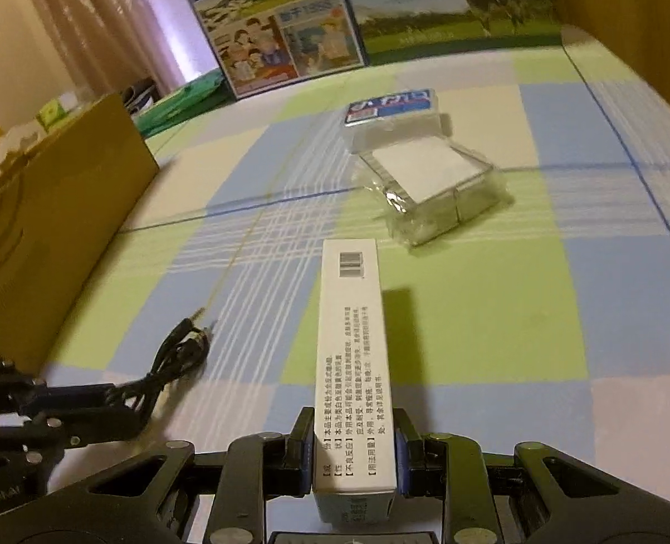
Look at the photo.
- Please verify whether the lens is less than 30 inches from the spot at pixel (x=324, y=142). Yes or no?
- Yes.
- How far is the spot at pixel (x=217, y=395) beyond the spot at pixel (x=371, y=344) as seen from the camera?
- About 2.8 inches.
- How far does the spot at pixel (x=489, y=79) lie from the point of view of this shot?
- About 16.0 inches.
